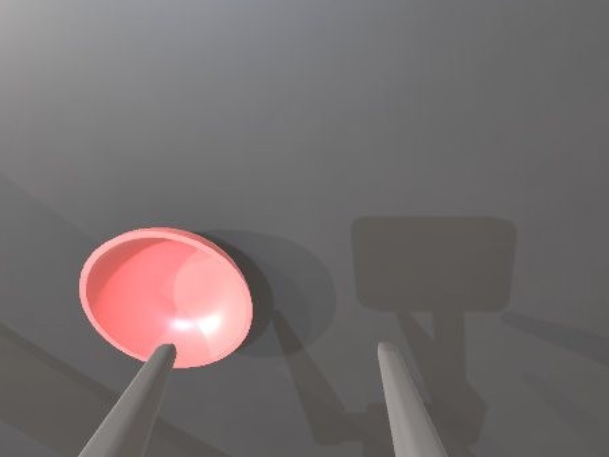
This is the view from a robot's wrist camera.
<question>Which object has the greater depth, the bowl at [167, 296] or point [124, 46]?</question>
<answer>bowl at [167, 296]</answer>
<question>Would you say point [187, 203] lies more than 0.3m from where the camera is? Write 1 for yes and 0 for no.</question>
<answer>0</answer>
